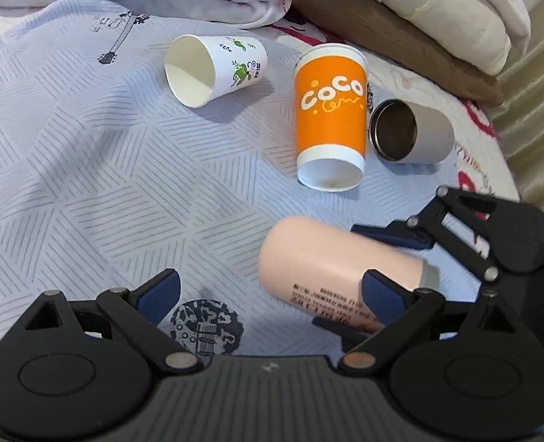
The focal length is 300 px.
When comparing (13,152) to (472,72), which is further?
(472,72)

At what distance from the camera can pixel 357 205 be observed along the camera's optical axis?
301 mm

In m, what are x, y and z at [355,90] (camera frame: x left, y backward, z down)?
(-0.078, -0.257, -0.121)

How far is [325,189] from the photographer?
28.7 centimetres

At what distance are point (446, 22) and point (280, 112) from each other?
450mm

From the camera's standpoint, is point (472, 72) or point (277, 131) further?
point (472, 72)

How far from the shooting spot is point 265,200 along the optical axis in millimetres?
257

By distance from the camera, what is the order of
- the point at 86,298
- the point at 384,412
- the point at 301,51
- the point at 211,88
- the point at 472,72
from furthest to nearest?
1. the point at 472,72
2. the point at 301,51
3. the point at 211,88
4. the point at 86,298
5. the point at 384,412

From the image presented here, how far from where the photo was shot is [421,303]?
0.089 metres

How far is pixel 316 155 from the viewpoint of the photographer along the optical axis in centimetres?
24.1

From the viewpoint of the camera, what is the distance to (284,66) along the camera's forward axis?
13.63 inches

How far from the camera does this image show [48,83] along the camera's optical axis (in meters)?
0.206

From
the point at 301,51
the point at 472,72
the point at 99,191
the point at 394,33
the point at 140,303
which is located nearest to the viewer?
the point at 140,303

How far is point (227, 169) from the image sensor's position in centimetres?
25.4

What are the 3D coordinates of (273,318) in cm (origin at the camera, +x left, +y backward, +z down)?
(-0.1, -21.9, 7.3)

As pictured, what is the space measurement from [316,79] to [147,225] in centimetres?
19.9

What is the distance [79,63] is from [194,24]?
152 mm

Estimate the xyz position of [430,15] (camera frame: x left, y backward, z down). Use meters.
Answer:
(-0.307, -0.422, -0.385)

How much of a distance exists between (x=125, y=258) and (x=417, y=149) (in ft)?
1.008

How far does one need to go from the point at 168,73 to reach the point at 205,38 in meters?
0.060

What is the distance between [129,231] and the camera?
0.198m

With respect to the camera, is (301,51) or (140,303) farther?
(301,51)

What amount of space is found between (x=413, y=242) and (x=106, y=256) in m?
0.201
